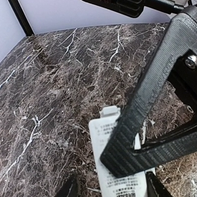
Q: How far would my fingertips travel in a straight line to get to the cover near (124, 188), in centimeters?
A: 1.8 cm.
